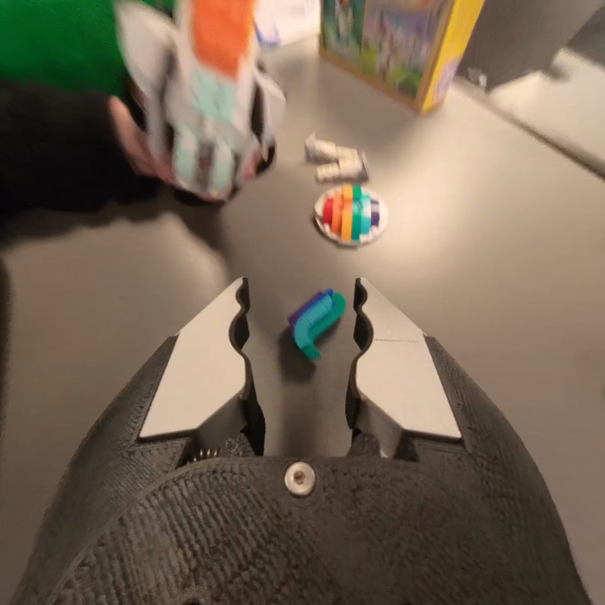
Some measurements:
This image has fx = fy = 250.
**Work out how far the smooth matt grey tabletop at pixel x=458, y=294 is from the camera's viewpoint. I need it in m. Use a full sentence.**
The smooth matt grey tabletop at pixel x=458, y=294 is at a depth of 0.190 m.

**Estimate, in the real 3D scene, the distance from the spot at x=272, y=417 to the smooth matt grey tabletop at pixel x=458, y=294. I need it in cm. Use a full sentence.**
The straight-line distance between the spot at x=272, y=417 and the smooth matt grey tabletop at pixel x=458, y=294 is 16.0 cm.

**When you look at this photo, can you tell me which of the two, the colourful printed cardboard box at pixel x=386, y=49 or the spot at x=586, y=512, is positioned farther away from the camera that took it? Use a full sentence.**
Of the colourful printed cardboard box at pixel x=386, y=49 and the spot at x=586, y=512, the one with the larger depth is the colourful printed cardboard box at pixel x=386, y=49.

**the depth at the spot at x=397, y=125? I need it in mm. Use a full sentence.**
The spot at x=397, y=125 sits 285 mm from the camera.

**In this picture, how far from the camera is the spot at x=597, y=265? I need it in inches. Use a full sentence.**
The estimated depth of the spot at x=597, y=265 from the camera is 7.7 in.

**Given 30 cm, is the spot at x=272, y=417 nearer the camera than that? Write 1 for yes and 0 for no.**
1

